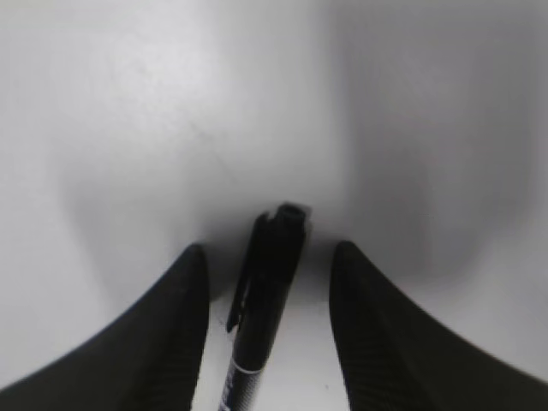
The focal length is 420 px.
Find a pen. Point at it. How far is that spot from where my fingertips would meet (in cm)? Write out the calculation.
Where the fingertips would meet: at (271, 277), depth: about 12.1 cm
Pen: at (261, 325), depth: about 11.5 cm
Forward = object depth - fingertip depth = 11.5 - 12.1 = -0.6 cm
Right of the fingertips: about -0.3 cm
Down from the fingertips: about 1.2 cm
Straight-line distance = sqrt(forward^2 + right^2 + down^2) = sqrt((-0.6)^2 + (-0.3)^2 + 1.2^2) = 1.4 cm
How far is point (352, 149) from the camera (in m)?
0.10
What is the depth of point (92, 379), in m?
0.06
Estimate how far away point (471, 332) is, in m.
0.13
